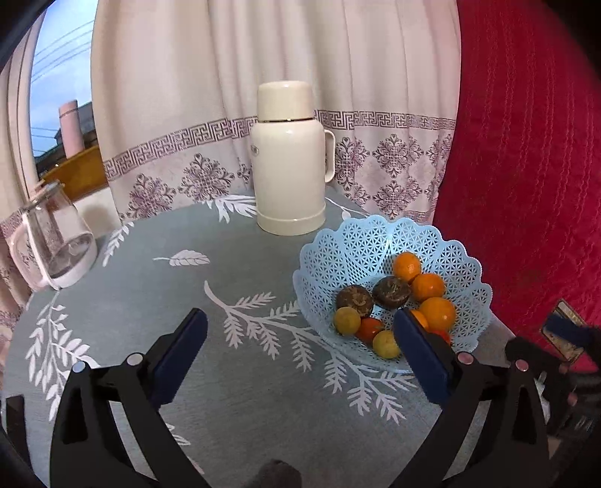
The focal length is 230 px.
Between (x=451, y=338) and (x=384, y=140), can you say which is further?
(x=384, y=140)

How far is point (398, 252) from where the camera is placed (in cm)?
29.2

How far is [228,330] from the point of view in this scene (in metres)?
0.23

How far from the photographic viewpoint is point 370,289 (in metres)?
0.27

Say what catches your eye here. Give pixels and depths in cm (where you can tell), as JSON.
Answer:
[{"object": "cream thermos jug", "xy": [289, 161], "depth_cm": 32.0}, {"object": "light blue lattice basket", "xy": [353, 248], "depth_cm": 29.7}, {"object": "red cloth", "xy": [526, 150]}, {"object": "glass pitcher", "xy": [53, 240]}]

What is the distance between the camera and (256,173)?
0.35 m

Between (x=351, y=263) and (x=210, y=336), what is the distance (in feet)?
0.63

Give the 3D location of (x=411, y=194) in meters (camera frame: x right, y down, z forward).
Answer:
(0.453, -0.208, 0.834)

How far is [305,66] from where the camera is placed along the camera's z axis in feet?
1.52

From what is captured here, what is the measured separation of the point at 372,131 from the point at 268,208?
1.644 feet

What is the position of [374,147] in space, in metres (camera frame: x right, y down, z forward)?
(0.249, -0.321, 0.677)

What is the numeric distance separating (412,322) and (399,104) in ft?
2.40

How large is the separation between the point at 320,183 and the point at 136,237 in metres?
0.38

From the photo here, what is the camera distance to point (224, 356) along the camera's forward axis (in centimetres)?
20.4

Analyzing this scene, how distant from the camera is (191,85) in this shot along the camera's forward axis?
0.38 metres

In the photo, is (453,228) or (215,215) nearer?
(215,215)

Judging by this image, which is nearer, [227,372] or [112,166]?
[227,372]

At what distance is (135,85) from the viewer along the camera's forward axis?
319mm
